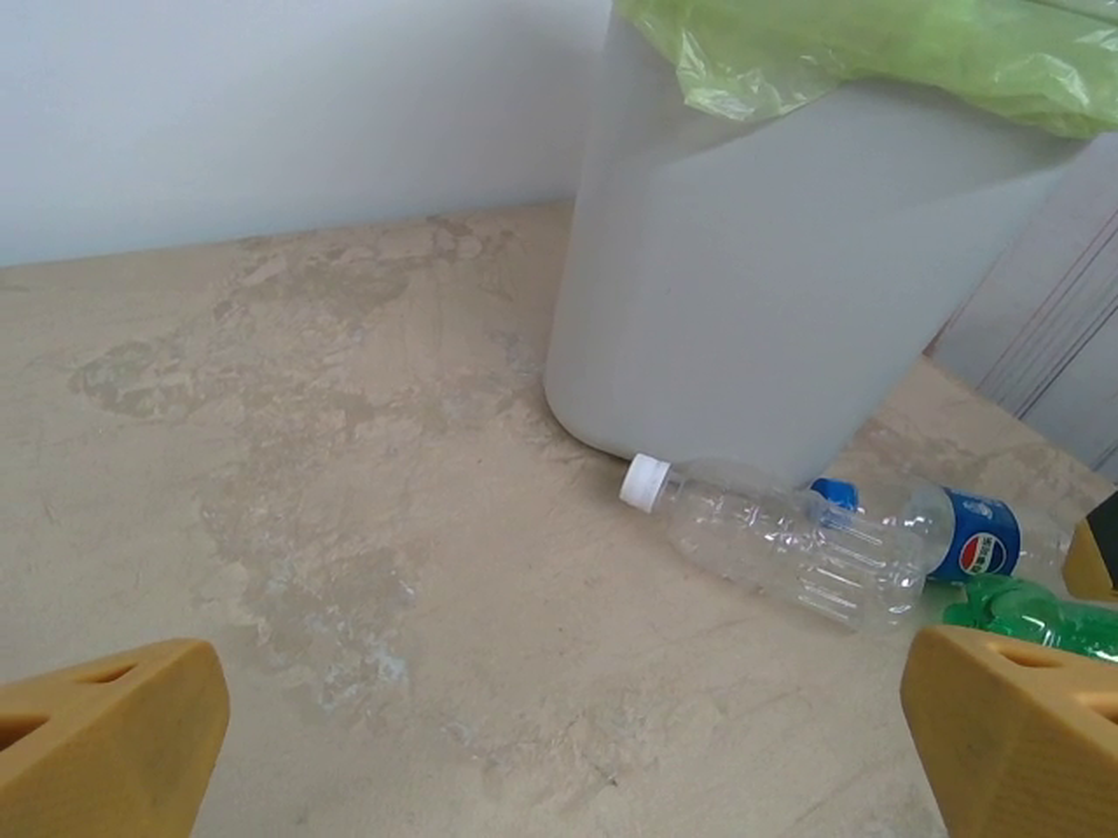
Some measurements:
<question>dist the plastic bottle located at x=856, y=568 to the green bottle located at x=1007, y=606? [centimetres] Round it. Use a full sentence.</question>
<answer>The straight-line distance between the plastic bottle located at x=856, y=568 and the green bottle located at x=1007, y=606 is 9 centimetres.</answer>
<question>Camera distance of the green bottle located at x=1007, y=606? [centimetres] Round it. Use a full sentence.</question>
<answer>Looking through the camera, the green bottle located at x=1007, y=606 is about 36 centimetres away.</answer>
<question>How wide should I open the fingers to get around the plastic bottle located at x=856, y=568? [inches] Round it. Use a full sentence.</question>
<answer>For the plastic bottle located at x=856, y=568, the width is 2 inches.</answer>
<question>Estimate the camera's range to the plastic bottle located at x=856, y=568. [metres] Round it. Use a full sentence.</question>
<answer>From where the picture was taken, the plastic bottle located at x=856, y=568 is about 0.35 metres away.</answer>
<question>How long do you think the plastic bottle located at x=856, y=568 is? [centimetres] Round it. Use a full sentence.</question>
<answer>Measured end to end, the plastic bottle located at x=856, y=568 is approximately 16 centimetres.</answer>
